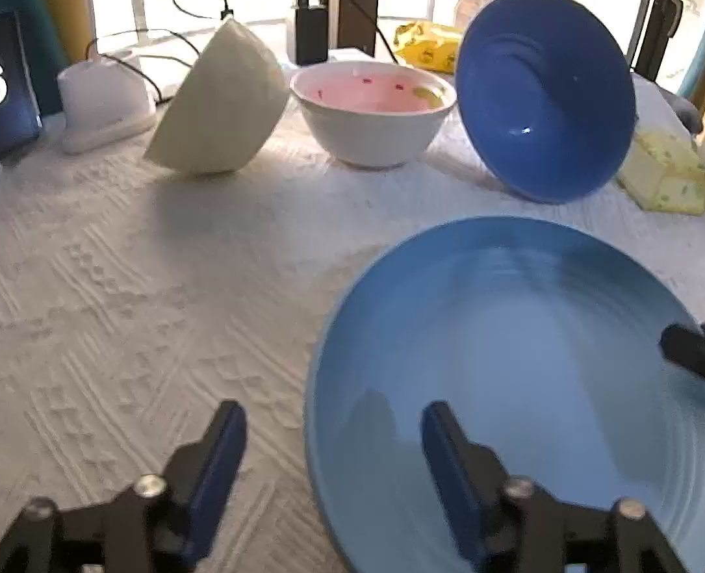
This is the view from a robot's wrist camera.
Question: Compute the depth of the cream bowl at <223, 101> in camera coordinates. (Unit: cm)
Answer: The cream bowl at <223, 101> sits about 21cm away.

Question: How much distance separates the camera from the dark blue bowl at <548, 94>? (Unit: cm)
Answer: Approximately 31cm.

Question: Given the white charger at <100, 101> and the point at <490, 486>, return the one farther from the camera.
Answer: The white charger at <100, 101> is further away.

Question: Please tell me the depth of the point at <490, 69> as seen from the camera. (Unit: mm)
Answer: I'd estimate 290mm.

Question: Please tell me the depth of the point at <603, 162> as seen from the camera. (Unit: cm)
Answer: Looks like 28cm.

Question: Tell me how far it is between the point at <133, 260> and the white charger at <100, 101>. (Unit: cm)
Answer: 23cm

